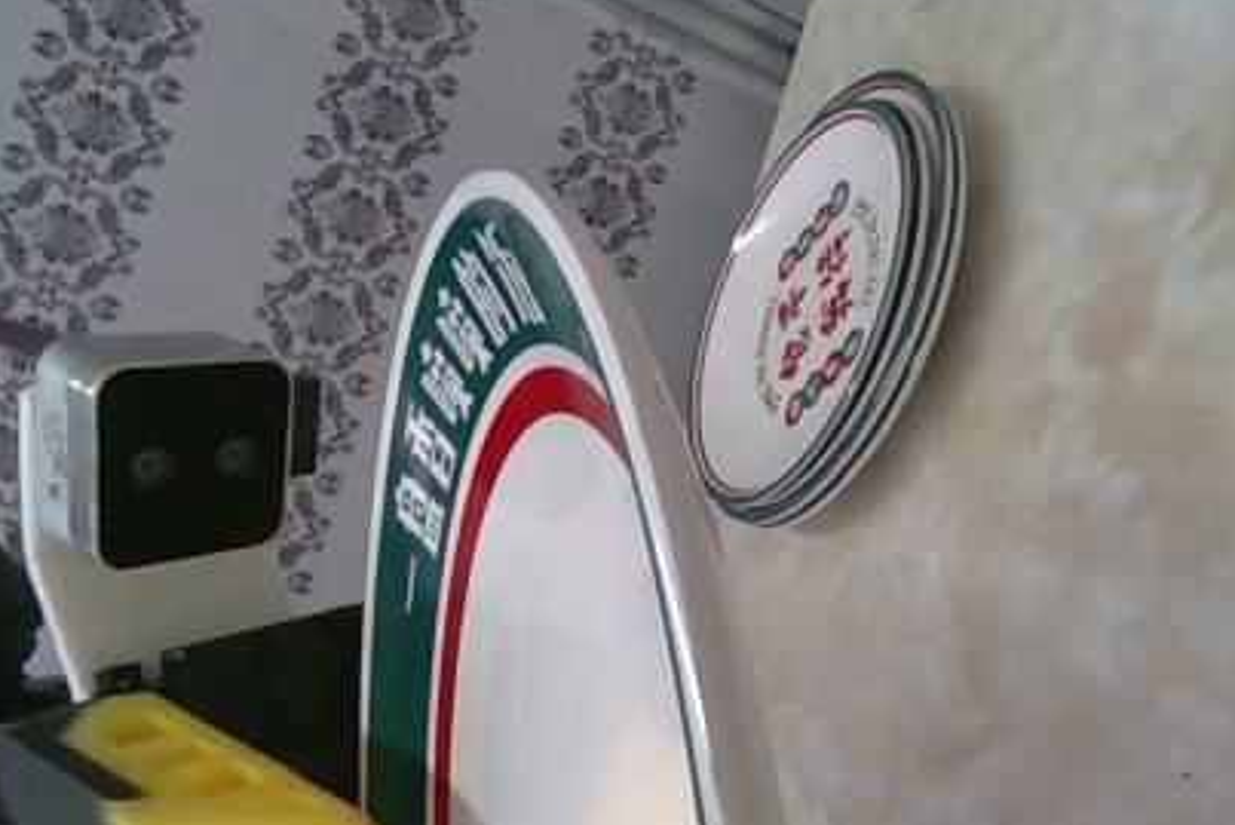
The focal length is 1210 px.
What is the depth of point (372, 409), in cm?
70.0
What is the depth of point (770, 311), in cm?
55.8
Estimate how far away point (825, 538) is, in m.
0.52
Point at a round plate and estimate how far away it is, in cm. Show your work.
Location: (810, 277)
Edges: (728, 497), (880, 105)
Apparent span = √((880 − 728)² + (497 − 105)²) = 420 px
Actual span ≈ 17.8 cm
Distance from the camera = focal length × actual span / apparent span = 1210 × 17.8 / 420 = 51.3 cm
